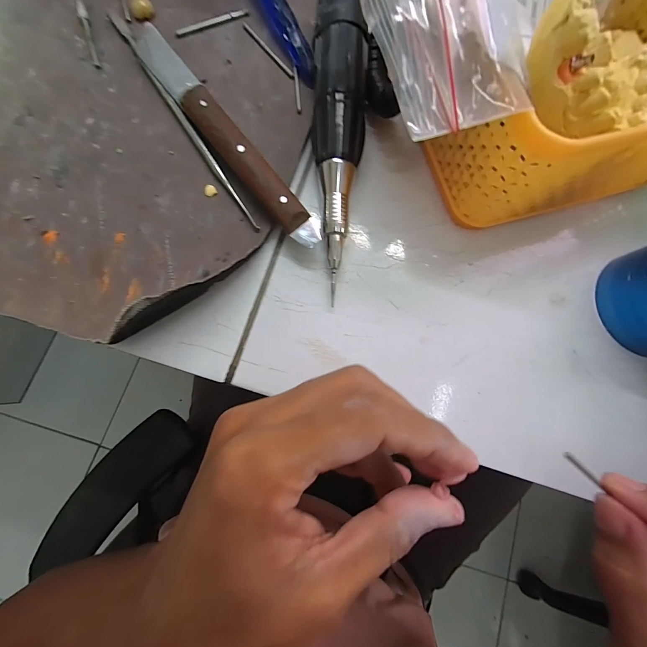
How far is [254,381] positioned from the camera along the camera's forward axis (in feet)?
0.482

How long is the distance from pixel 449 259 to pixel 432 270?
1.2 centimetres

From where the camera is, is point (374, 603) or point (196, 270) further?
point (374, 603)

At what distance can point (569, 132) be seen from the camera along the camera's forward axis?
0.124 metres

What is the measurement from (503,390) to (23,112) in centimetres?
28.3

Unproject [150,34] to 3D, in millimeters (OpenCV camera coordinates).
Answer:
(-93, -156, 163)

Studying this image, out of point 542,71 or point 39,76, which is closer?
point 542,71

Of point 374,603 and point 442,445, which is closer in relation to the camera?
point 442,445

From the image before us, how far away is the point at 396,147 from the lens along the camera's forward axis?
0.568ft

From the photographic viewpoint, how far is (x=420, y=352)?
0.509 ft

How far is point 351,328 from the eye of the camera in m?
0.155

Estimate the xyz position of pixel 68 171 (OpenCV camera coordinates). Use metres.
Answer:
(-0.128, -0.076, 0.152)

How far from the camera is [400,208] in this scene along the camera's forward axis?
0.167m

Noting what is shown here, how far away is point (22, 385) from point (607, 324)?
4.059 ft

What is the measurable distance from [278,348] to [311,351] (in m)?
0.016

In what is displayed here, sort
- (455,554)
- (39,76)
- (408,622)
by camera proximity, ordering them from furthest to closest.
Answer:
(455,554)
(408,622)
(39,76)

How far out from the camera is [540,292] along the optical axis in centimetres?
16.5

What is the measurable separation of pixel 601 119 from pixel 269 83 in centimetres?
16.0

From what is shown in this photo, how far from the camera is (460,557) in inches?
17.34

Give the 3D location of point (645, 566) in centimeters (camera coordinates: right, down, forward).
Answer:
(11.6, 8.7, 10.9)

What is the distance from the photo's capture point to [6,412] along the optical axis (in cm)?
83.5

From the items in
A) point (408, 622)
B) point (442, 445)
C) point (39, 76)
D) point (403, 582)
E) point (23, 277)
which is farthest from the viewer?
point (403, 582)

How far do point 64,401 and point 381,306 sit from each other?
1239mm
